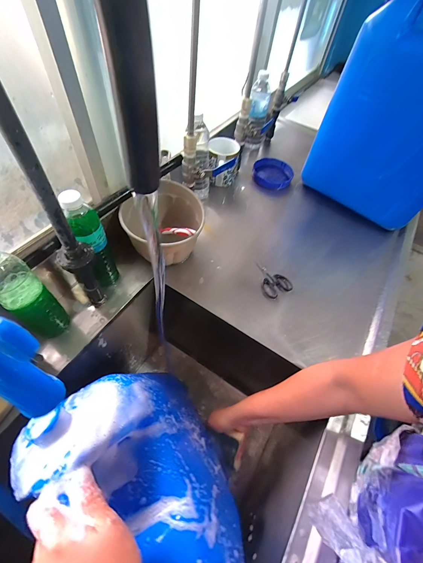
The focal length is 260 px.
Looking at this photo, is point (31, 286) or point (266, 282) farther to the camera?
point (266, 282)

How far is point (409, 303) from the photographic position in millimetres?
1689

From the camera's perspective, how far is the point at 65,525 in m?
0.222

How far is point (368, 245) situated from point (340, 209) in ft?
0.419

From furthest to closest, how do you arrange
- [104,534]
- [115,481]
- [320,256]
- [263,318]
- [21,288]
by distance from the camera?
[320,256], [263,318], [21,288], [115,481], [104,534]

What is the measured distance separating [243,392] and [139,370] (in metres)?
0.317

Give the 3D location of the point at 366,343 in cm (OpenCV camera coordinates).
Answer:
(31.3, 12.6, 52.7)

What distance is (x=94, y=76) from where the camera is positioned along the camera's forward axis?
0.480m

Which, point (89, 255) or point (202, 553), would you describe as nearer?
point (202, 553)

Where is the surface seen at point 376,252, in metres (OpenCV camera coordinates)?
(0.429, -0.076, 0.677)

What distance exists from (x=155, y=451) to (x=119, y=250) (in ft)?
1.309

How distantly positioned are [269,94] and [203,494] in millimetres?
948

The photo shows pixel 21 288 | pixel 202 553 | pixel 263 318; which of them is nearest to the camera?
pixel 202 553

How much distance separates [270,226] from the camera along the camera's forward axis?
2.302 ft

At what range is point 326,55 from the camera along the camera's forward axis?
1589mm

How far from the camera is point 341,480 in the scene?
1.391ft

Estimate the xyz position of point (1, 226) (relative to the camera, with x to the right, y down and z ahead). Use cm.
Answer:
(-40.0, -10.5, 49.7)

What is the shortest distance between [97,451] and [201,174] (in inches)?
19.86

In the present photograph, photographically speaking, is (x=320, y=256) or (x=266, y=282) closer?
(x=266, y=282)

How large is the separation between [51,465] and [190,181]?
1.734ft

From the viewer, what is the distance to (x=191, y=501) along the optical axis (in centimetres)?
30.3

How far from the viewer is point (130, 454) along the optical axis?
12.39 inches

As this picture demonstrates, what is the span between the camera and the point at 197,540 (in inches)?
10.79
